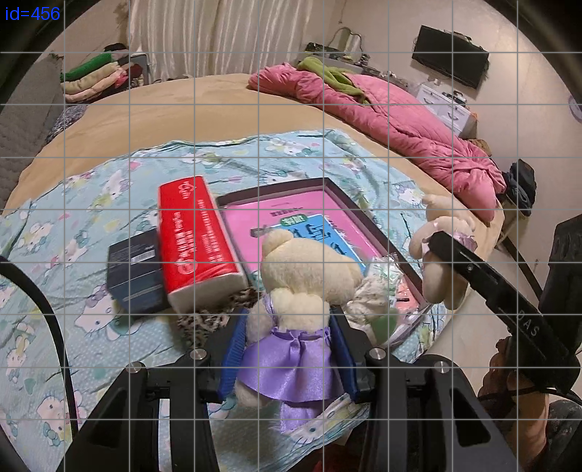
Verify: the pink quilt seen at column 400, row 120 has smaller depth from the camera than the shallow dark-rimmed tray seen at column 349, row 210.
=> No.
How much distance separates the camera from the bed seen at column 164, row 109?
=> Close to 64.4 cm.
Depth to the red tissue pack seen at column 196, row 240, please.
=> Estimated at 20.9 cm.
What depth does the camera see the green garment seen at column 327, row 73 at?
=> It's roughly 81.3 cm from the lens.
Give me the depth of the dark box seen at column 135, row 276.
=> Estimated at 19.6 cm.
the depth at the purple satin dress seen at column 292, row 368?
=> It's roughly 9.1 cm from the lens.
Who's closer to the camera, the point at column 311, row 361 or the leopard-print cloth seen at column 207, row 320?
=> It's the point at column 311, row 361.
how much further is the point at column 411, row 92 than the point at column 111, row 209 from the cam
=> Depth difference is 122.1 cm.
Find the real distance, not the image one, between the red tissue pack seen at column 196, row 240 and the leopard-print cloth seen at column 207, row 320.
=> About 7.9 cm apart.
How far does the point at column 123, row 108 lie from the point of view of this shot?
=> I'd say 66.5 cm.
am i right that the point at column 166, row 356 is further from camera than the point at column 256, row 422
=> Yes.
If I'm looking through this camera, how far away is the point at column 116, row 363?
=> About 18.0 cm from the camera.
